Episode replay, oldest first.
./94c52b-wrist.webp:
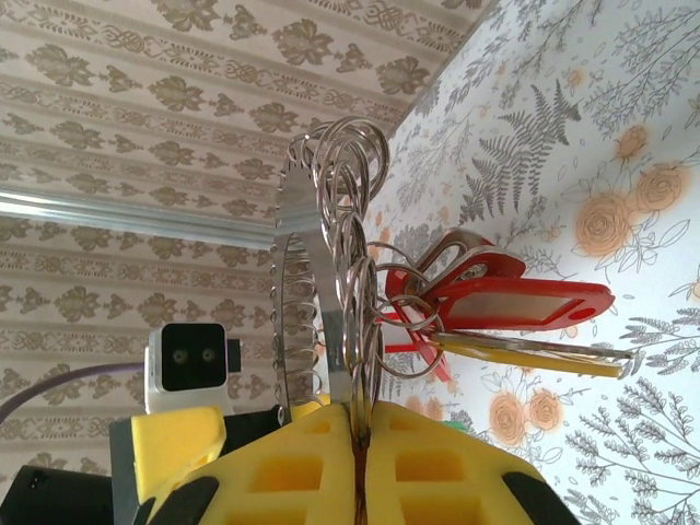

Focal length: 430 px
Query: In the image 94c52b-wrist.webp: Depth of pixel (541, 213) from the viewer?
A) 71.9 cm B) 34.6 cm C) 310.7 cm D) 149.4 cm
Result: B
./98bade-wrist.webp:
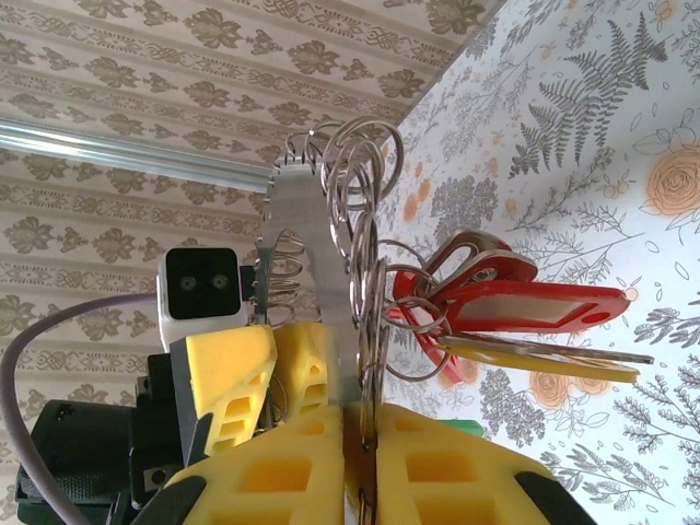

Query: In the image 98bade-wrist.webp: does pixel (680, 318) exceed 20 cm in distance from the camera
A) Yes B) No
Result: A
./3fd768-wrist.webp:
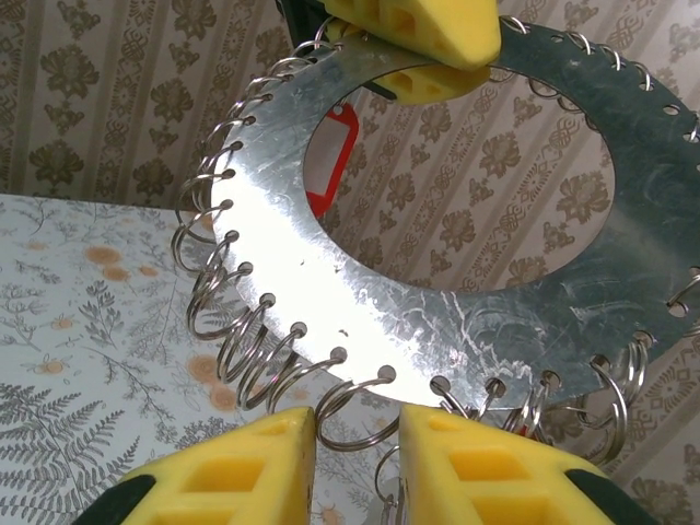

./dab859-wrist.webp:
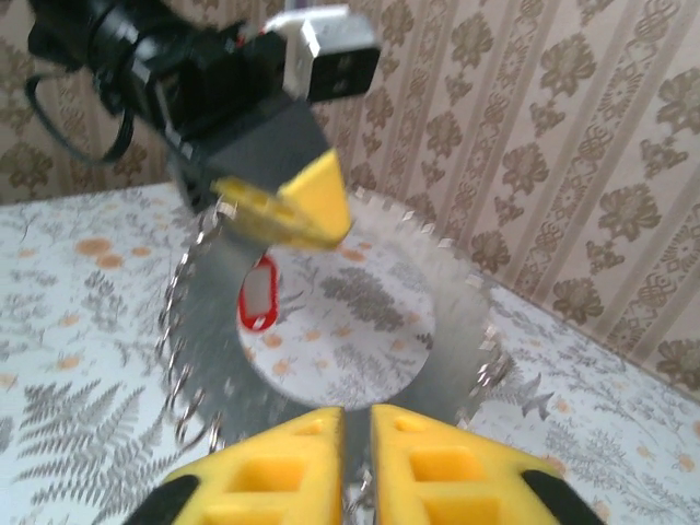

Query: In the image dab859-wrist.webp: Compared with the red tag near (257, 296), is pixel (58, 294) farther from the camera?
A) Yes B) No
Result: A
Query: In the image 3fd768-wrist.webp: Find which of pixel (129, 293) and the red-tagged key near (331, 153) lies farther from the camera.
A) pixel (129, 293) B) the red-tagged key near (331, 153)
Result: A
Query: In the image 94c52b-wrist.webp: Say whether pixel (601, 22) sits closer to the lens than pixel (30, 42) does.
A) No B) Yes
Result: B
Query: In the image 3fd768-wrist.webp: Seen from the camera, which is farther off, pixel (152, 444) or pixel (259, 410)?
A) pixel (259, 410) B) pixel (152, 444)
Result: A
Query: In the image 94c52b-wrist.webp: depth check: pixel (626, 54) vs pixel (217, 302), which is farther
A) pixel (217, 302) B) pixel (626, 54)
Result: A
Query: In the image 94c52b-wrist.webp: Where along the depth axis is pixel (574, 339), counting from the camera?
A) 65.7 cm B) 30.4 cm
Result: B
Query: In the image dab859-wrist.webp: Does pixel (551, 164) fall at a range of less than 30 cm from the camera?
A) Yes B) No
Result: B
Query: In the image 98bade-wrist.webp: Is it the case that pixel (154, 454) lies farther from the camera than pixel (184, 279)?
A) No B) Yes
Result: A
